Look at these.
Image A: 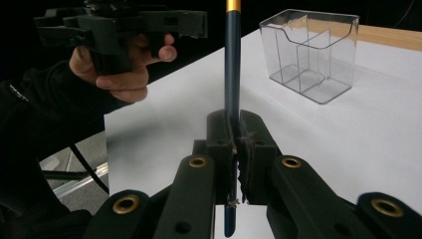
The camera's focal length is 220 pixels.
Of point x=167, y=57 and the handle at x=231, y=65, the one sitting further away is point x=167, y=57.
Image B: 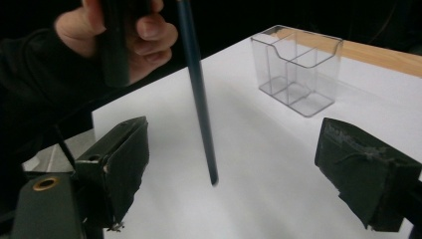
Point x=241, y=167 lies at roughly 28.9 centimeters from the camera.
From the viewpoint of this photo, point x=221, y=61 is 54.5 centimeters away.
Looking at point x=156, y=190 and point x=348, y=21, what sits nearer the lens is point x=156, y=190.
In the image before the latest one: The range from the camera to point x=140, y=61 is 26.6 centimeters.
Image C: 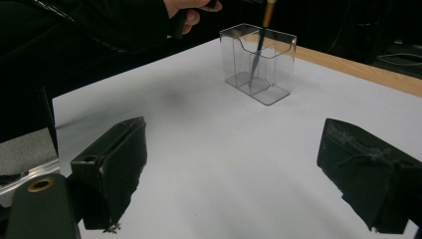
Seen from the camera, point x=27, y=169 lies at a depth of 127.9 centimeters.
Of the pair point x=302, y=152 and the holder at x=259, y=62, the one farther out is the holder at x=259, y=62.
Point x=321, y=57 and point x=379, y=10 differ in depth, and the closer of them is point x=321, y=57.
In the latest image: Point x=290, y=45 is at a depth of 32.8 centimeters.
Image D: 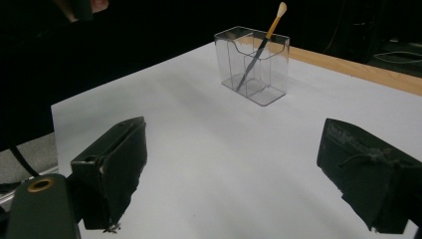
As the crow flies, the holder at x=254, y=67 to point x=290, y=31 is 108.4 centimeters.
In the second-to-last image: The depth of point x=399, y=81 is 39.9 centimeters.
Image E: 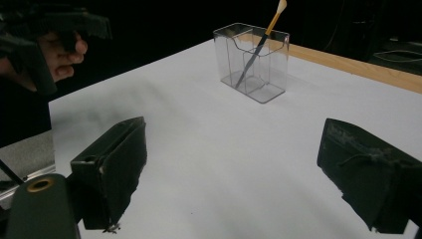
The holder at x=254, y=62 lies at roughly 32.9 centimeters from the camera.
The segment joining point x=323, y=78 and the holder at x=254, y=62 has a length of 15.8 centimeters.
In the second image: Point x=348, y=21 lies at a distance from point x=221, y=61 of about 94.1 centimeters.
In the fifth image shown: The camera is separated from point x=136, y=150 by 8.5 centimeters.
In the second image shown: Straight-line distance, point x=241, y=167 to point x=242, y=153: 2.4 centimeters.
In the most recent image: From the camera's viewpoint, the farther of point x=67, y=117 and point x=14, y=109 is point x=14, y=109.
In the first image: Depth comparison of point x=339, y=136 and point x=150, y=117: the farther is point x=150, y=117.
